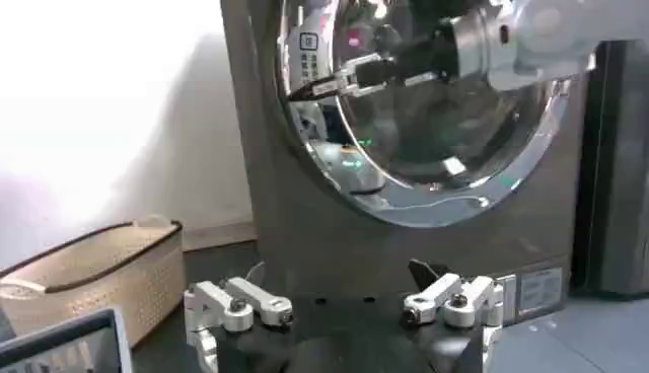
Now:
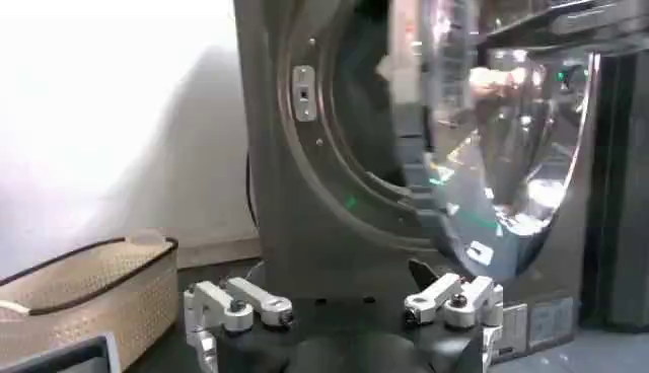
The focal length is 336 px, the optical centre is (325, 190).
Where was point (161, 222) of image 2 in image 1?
[168, 207]
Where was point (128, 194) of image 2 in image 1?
[135, 181]
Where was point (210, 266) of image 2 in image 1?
[216, 247]
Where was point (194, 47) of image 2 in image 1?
[190, 33]
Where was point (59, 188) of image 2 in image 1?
[69, 177]
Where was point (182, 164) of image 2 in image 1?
[185, 150]
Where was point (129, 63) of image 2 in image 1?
[127, 52]
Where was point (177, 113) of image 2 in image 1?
[178, 99]
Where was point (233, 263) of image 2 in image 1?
[239, 244]
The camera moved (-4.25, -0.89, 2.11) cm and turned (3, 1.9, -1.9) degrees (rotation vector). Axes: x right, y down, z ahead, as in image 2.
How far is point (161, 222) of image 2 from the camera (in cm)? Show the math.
In image 1: (168, 207)
Lens distortion: small
Corrected for the turn = (168, 207) rotated by (-3, -1.9, 1.9) degrees = (153, 220)
Shift in x = 153 - 161 = -8 px, too small to triangulate
Estimated depth: about 134.6 cm
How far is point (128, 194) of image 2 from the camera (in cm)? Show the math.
In image 1: (135, 181)
Lens distortion: small
Corrected for the turn = (135, 181) rotated by (-3, -1.9, 1.9) degrees = (120, 192)
Shift in x = 120 - 128 = -8 px, too small to triangulate
Estimated depth: about 130.2 cm
